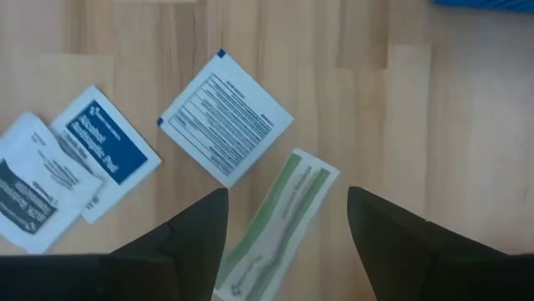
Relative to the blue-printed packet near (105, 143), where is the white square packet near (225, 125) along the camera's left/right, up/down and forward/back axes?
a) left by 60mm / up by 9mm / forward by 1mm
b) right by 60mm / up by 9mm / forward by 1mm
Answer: b
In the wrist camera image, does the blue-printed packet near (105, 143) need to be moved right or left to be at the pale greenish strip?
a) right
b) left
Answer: a
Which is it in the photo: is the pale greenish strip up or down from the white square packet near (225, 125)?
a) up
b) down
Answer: b
